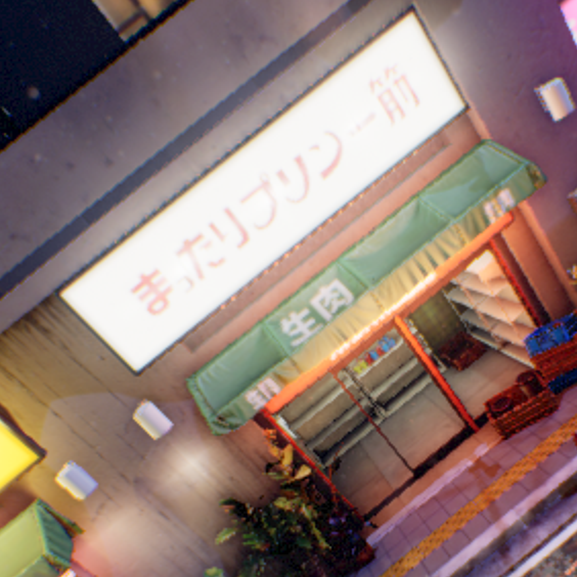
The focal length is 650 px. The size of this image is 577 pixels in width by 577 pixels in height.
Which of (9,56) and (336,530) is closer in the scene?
(9,56)

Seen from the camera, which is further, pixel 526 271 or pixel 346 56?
pixel 526 271

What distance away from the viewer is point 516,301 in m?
10.3

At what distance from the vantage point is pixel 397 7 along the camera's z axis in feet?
27.9

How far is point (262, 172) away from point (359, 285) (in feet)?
5.84

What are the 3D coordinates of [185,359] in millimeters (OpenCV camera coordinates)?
(-1324, 995, 8942)

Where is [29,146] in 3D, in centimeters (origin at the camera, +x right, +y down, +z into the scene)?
(-272, -141, 812)

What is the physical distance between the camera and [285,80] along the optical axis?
8.42 m

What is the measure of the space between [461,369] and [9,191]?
763cm

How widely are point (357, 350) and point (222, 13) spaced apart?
436cm

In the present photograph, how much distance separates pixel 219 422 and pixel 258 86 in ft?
12.9

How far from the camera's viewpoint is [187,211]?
8.56 meters

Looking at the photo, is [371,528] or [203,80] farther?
[371,528]

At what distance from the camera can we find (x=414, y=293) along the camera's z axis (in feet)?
30.4

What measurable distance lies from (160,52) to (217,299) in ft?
9.08

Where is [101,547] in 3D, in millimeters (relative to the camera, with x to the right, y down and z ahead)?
(-2606, 3646, 9095)

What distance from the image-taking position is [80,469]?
339 inches

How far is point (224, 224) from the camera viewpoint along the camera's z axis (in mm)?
8632

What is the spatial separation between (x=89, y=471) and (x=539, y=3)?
8.36 metres

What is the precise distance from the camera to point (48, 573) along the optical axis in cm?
798

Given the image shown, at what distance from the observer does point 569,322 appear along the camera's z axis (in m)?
8.98
